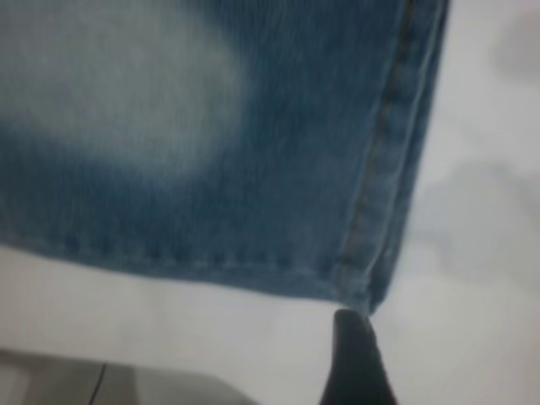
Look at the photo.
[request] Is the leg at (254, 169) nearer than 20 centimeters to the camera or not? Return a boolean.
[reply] false
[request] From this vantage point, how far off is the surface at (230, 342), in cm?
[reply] ~28.0 centimeters
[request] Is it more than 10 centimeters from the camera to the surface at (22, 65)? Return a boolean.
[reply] true
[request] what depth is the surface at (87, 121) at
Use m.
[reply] ~0.266 meters
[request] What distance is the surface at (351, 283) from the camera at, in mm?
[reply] ~242 millimeters
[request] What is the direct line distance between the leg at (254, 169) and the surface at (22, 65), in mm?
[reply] ~135 millimeters
